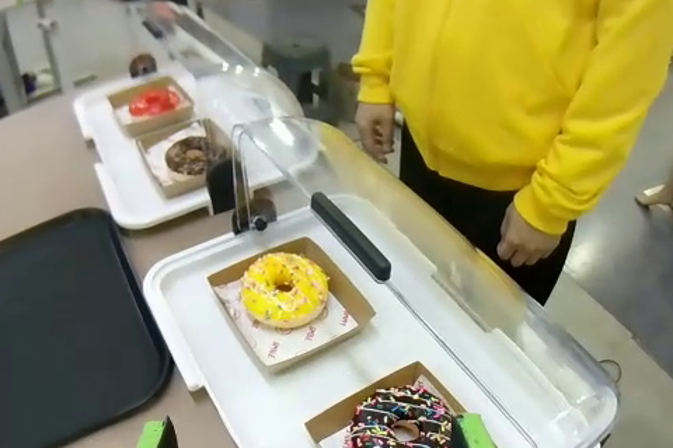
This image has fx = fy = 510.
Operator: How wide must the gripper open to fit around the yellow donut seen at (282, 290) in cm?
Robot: I'd say 8.9 cm.
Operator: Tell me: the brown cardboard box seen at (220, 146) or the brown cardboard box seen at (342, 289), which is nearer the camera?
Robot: That's the brown cardboard box seen at (342, 289).
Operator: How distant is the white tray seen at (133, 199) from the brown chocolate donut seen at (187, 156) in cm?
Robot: Close to 10.4 cm.
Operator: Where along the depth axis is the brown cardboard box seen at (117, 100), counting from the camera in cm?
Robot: I'd say 85.9 cm.
